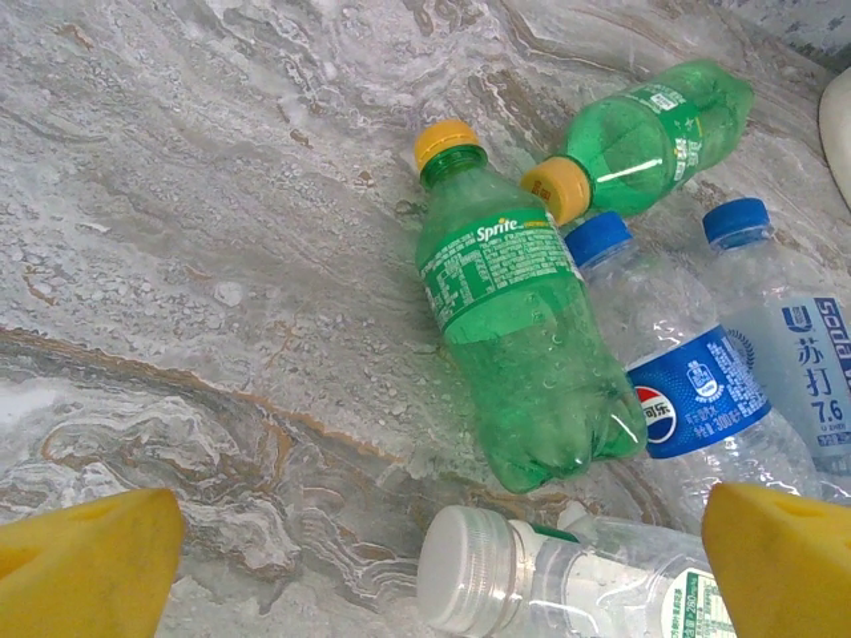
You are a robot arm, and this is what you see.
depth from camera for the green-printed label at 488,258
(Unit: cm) approx. 19.3 cm
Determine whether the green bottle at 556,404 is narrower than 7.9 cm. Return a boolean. true
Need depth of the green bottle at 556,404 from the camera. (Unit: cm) approx. 17.8 cm
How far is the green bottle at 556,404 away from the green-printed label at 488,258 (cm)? approx. 5.8 cm
